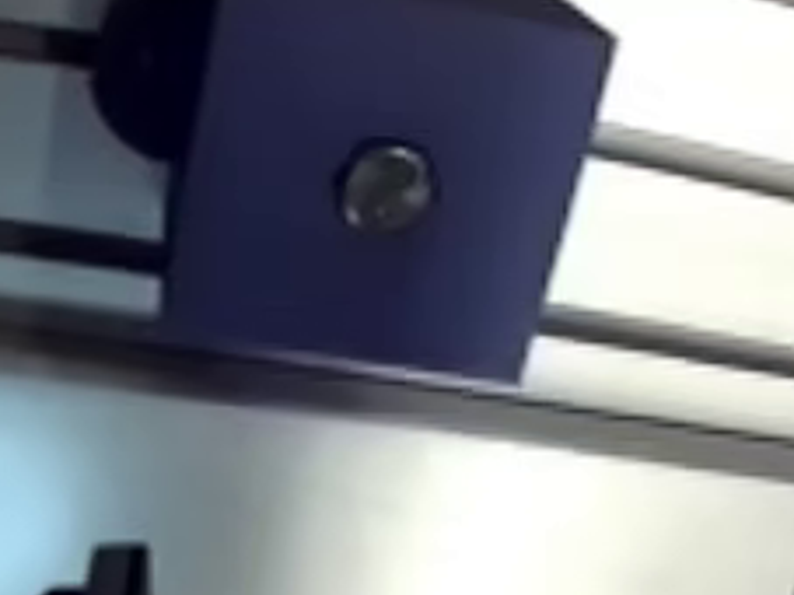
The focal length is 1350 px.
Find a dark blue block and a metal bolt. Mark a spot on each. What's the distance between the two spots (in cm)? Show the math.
Dark blue block: at (372, 43), depth ~ 23.7 cm
Metal bolt: at (386, 176), depth ~ 24.7 cm
Gap in the image plane ~ 2.3 cm
Depth gap = 24.7 - 23.7 = 1.0 cm
Distance = sqrt(gap in the image plane**2 + depth gap**2) = sqrt(2.3**2 + 1.0**2) = 2.5 cm
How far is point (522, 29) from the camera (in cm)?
23.6
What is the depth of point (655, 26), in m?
0.305
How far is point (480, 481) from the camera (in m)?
0.355
